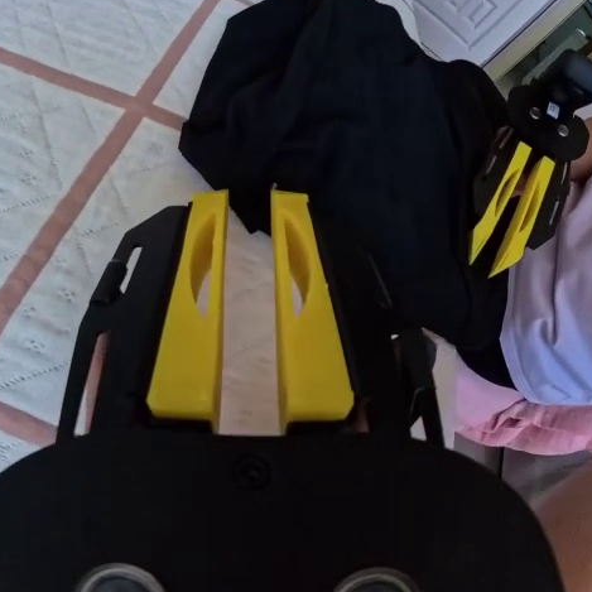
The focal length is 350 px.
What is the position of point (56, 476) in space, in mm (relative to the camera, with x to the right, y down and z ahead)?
(-37, 33, 48)

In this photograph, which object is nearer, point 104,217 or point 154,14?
point 104,217

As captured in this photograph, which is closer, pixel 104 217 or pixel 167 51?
pixel 104 217

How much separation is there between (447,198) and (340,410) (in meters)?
0.265

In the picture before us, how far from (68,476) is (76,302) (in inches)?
4.57

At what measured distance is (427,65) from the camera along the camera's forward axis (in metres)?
0.328

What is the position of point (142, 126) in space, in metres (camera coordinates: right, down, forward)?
(-0.090, -0.097, 0.178)

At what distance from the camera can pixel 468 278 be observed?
270 millimetres

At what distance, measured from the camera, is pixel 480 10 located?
1.647m

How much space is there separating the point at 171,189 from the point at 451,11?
2603mm

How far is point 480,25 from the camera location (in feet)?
5.729

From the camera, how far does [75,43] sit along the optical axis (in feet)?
0.535

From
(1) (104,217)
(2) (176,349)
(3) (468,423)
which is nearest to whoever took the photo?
(2) (176,349)

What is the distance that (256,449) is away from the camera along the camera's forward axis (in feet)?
0.191

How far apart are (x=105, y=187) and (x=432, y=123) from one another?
0.286 m

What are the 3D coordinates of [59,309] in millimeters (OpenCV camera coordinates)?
(-104, 12, 138)

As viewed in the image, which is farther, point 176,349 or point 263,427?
point 263,427

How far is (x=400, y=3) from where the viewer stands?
0.490 meters

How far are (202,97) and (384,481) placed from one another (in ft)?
0.706

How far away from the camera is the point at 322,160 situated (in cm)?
21.6

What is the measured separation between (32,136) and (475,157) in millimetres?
369

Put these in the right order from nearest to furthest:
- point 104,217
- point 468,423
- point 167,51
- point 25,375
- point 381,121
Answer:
point 25,375 < point 104,217 < point 167,51 < point 381,121 < point 468,423

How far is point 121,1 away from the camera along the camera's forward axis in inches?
7.43
